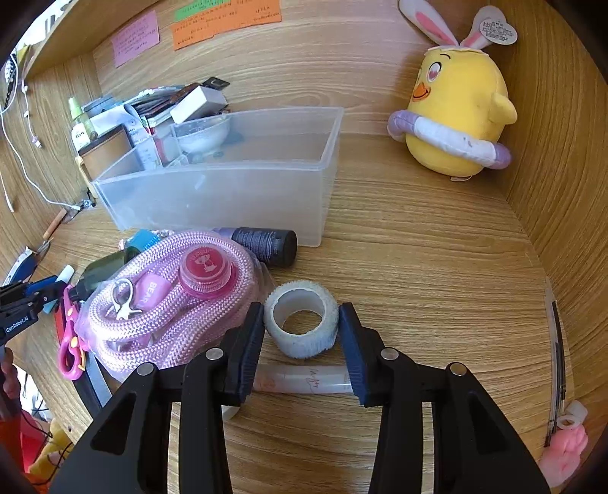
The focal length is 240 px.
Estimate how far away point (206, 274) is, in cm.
12.4
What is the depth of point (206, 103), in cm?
29.2
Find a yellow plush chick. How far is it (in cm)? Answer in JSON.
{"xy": [461, 88], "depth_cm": 14.8}
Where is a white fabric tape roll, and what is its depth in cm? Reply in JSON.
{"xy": [292, 297], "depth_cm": 13.0}
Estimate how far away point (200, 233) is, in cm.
15.3
